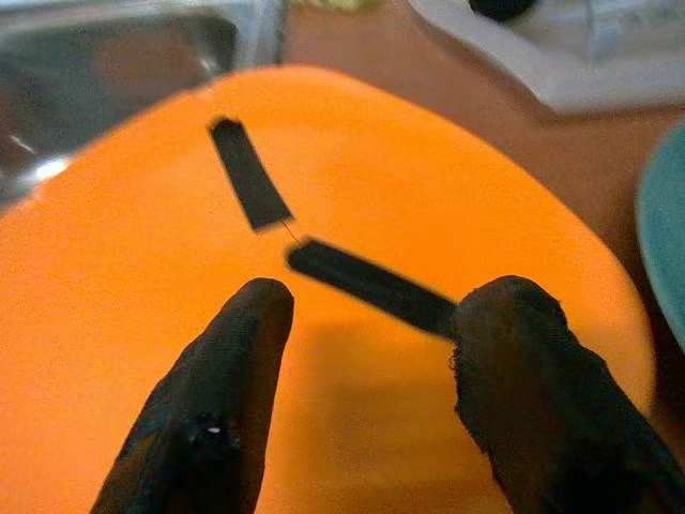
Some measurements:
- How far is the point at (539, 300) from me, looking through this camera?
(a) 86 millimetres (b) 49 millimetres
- (a) 86 millimetres
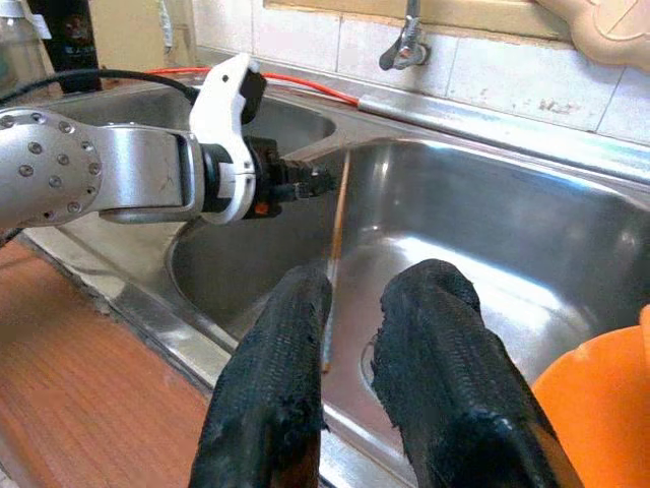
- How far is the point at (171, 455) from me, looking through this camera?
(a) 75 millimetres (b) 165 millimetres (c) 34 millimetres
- (b) 165 millimetres
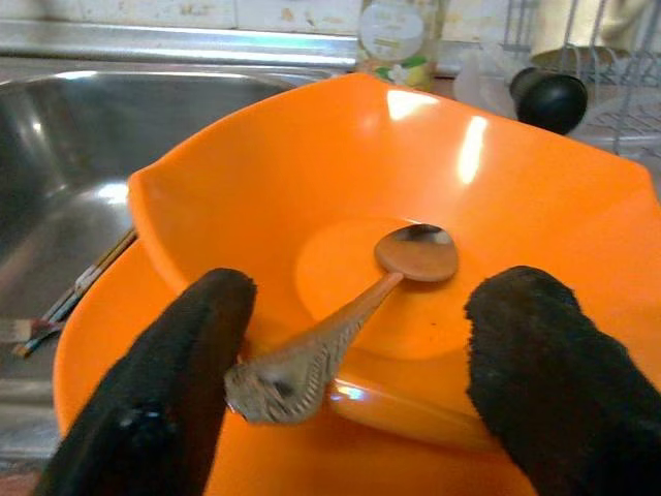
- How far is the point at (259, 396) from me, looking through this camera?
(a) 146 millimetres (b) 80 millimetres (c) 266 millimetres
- (b) 80 millimetres
